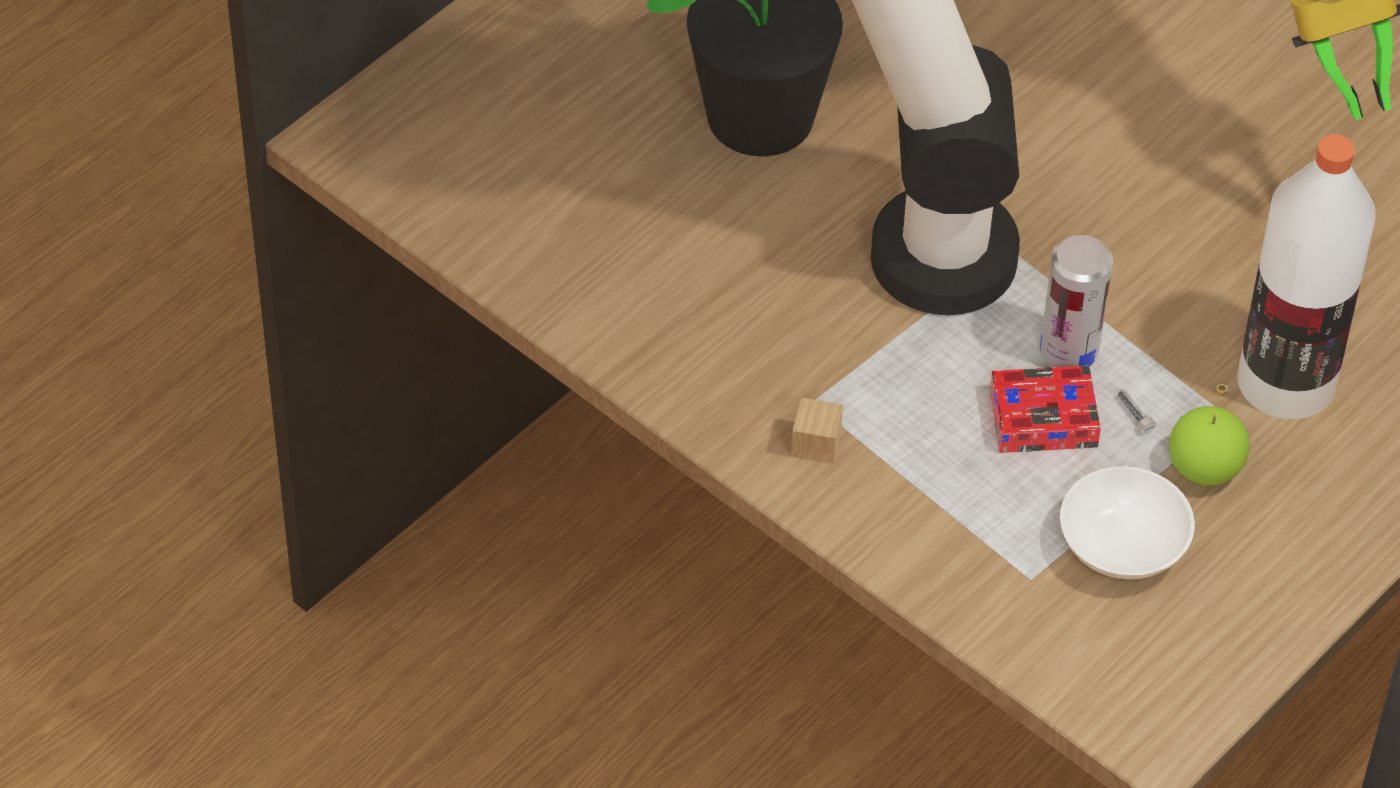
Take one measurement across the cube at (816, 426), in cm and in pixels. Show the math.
True size ≈ 5.1 cm
Opposite edges: (811, 459), (821, 401)
Size in the image = sqrt((821 - 811)^2 + (459 - 401)^2) = 59 px
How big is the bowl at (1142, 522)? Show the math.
True size ≈ 11.3 cm
Opposite edges: (1061, 522), (1194, 522)
Size in the image = 1194 - 1061 = 133 px
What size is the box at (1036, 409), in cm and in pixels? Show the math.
True size ≈ 9.0 cm
Opposite edges: (993, 412), (1096, 406)
Size in the image = sqrt((1096 - 993)^2 + (412 - 406)^2) = 103 px
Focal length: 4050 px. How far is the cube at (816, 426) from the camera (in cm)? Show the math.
Distance = focal length * true size / size in the image = 4050 * 5.1 / 59 = 350.1 cm
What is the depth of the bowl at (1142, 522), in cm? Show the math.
Distance = focal length * true size / size in the image = 4050 * 11.3 / 133 = 344.1 cm
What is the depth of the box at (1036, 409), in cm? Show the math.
Distance = focal length * true size / size in the image = 4050 * 9.0 / 103 = 353.9 cm
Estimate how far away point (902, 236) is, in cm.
363.8
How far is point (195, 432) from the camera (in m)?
4.47
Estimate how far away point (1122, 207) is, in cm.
371.0
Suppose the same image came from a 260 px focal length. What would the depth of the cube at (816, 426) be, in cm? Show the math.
Distance = focal length * true size / size in the image = 260 * 5.1 / 59 = 22.5 cm
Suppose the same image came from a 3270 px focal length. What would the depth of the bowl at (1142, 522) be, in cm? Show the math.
Distance = focal length * true size / size in the image = 3270 * 11.3 / 133 = 277.8 cm
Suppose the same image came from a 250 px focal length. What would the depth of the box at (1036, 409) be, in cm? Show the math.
Distance = focal length * true size / size in the image = 250 * 9.0 / 103 = 21.8 cm
